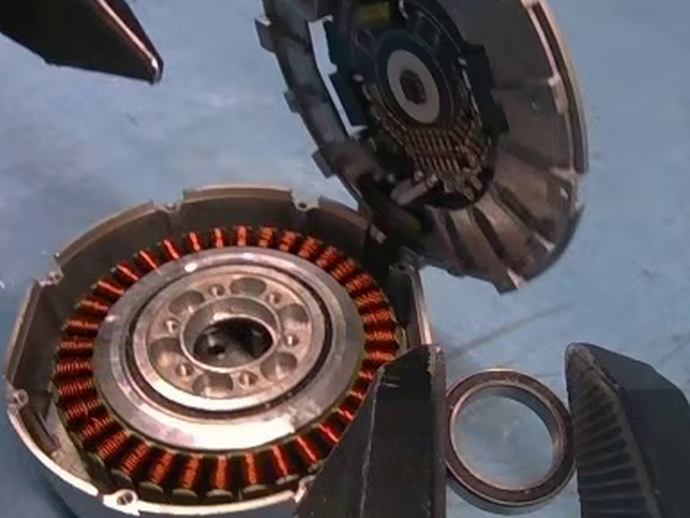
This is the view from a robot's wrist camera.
**I'm wondering how far pixel column 300, row 262 is from pixel column 20, row 171. Give it in centimetres.**
11.2

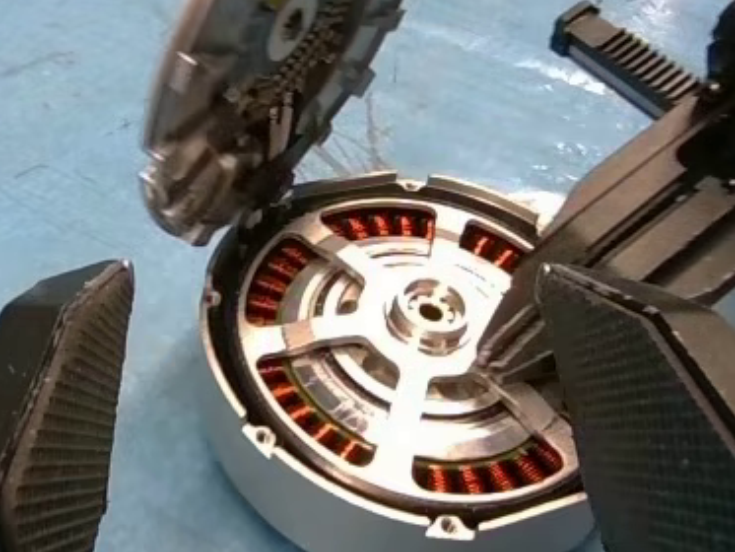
**I'm wondering how far pixel column 590, row 249 is from pixel column 609, row 342. Give it in centimetres.**
5.7

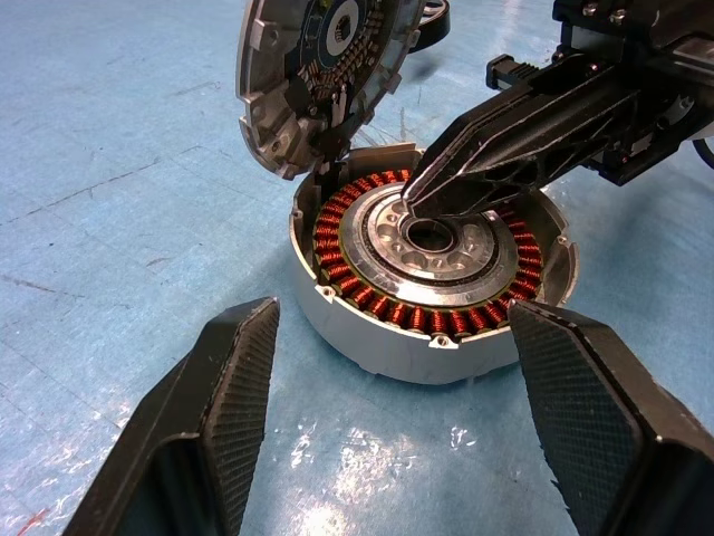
**I'm wondering how far the lid at column 317, row 67 is from the motor housing at column 430, row 296. Give it in centimetres.**
7.2

